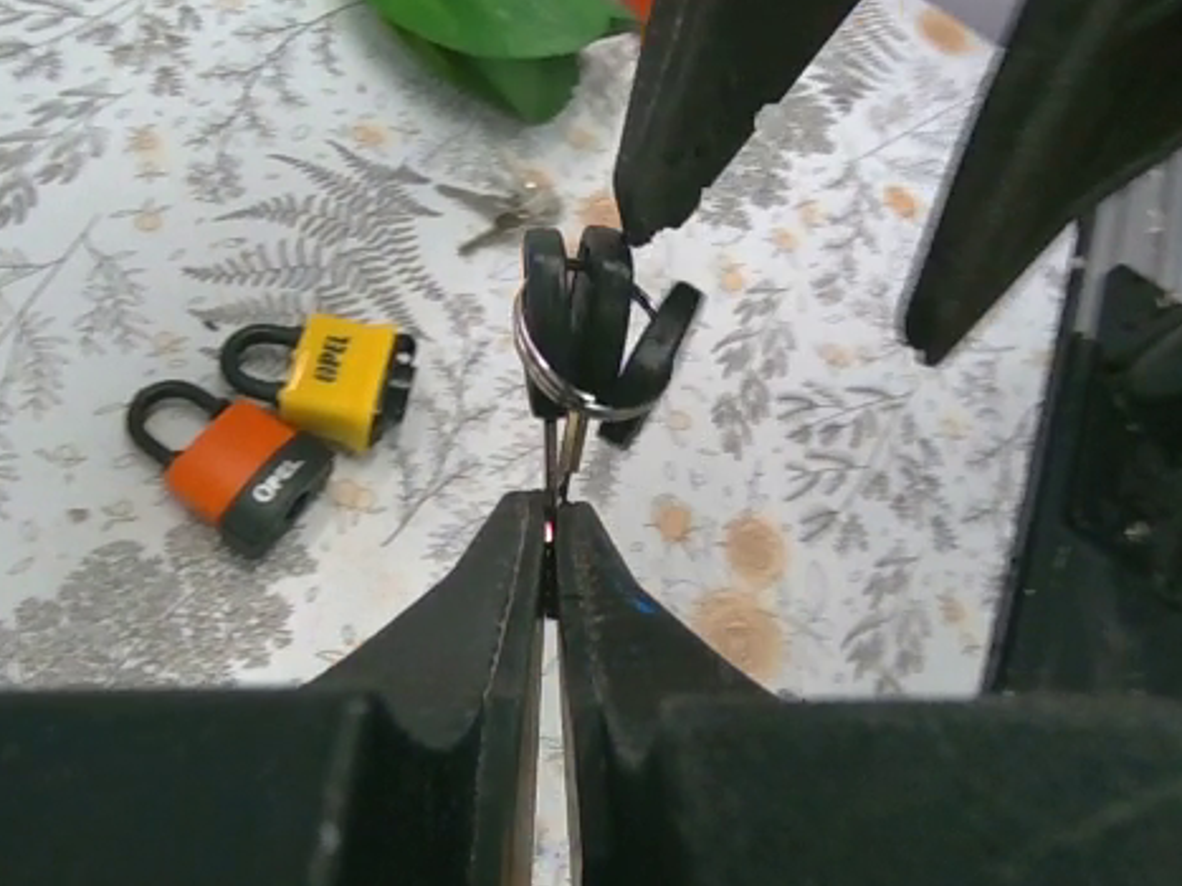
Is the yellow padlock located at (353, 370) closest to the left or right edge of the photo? left
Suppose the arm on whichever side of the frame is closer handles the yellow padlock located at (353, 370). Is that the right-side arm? no
